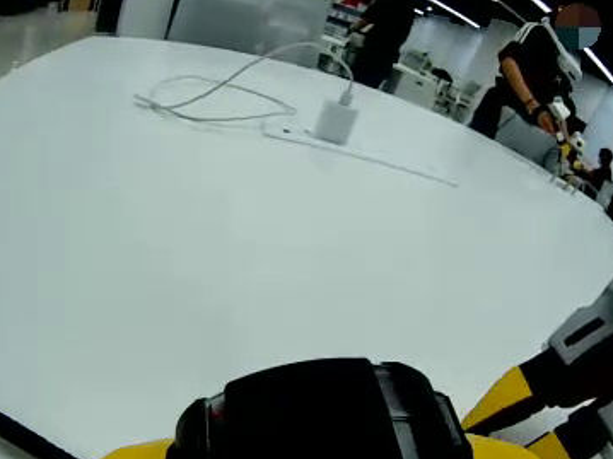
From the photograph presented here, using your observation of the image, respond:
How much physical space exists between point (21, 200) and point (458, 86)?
628.4 centimetres

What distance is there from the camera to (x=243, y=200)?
292mm

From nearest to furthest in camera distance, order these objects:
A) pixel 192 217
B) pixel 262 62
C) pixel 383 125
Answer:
pixel 192 217
pixel 383 125
pixel 262 62

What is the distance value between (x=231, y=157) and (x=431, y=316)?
238mm

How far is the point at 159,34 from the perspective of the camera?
3.807m

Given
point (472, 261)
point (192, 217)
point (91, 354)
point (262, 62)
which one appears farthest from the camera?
point (262, 62)

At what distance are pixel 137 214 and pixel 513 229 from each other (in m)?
0.485

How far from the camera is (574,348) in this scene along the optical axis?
0.139 metres

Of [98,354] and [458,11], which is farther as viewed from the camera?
[458,11]

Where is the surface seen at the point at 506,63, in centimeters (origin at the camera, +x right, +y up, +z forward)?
(75.3, 67.4, 114.2)

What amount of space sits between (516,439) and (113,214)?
31.2cm

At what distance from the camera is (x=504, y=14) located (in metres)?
4.703

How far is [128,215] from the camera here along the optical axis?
9.20 inches

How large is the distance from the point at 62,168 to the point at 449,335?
339 millimetres

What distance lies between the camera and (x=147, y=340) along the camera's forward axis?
16.2cm

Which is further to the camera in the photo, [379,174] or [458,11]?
[458,11]

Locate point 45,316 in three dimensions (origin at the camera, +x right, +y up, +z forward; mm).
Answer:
(-138, -40, 148)

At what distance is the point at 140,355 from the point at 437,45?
6934 millimetres

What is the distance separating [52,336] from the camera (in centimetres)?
14.1

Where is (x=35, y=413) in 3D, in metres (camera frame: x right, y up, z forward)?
(-0.121, -0.074, 0.108)

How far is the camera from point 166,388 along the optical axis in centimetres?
14.5

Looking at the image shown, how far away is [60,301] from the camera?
0.160m

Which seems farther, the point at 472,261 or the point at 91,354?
the point at 472,261
